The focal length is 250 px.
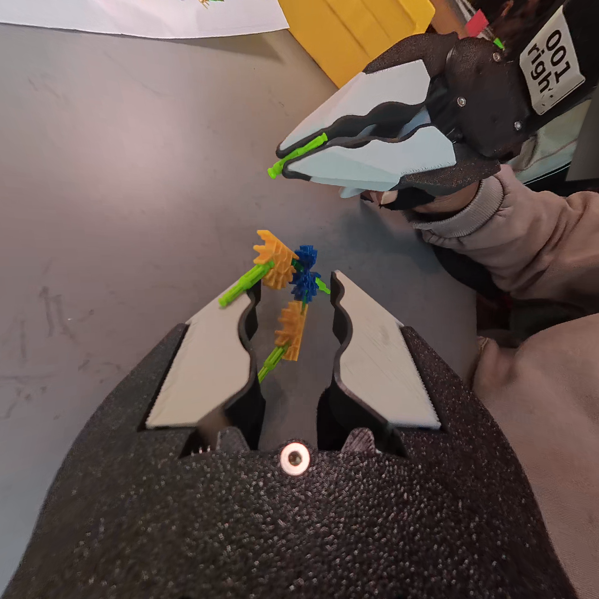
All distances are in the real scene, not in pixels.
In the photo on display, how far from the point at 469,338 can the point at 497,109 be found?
243 mm

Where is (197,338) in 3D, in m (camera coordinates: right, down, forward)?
(-0.036, 0.013, 0.088)

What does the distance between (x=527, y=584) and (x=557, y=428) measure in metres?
0.252

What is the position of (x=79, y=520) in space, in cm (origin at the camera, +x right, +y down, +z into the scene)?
(-4.1, 4.1, 4.7)

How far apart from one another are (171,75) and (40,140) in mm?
118

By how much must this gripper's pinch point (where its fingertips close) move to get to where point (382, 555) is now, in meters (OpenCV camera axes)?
(0.013, 0.055, -0.113)

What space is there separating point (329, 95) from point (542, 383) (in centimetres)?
40.4

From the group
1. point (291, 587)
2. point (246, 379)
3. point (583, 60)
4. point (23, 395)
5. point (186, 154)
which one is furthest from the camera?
point (186, 154)

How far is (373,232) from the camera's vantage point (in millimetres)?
277

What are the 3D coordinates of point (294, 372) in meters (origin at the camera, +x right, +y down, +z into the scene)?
(-0.003, 0.049, 0.169)

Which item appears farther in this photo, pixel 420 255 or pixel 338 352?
pixel 420 255

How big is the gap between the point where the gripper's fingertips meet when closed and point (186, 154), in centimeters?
12.4

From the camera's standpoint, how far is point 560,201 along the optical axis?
0.284 meters

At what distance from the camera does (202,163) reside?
7.32 inches

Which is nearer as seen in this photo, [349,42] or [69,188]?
[69,188]

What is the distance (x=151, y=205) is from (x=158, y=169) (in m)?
0.030

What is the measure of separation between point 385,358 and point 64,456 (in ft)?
0.427

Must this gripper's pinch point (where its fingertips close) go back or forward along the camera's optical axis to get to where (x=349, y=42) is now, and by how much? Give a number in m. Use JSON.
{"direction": "forward", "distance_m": 0.153}

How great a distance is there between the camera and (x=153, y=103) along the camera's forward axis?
0.180m

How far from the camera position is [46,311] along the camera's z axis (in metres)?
0.113

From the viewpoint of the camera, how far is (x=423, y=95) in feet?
0.480

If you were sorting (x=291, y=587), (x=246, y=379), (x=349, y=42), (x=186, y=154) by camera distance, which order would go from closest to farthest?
(x=291, y=587) → (x=246, y=379) → (x=186, y=154) → (x=349, y=42)

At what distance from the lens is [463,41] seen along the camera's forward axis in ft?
0.493

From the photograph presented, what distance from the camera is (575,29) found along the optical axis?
123mm

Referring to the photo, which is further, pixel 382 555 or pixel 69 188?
pixel 69 188

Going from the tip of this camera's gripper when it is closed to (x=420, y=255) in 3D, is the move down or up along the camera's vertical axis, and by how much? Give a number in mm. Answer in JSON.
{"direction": "up", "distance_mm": 42}

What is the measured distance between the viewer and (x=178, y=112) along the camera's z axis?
0.189 metres
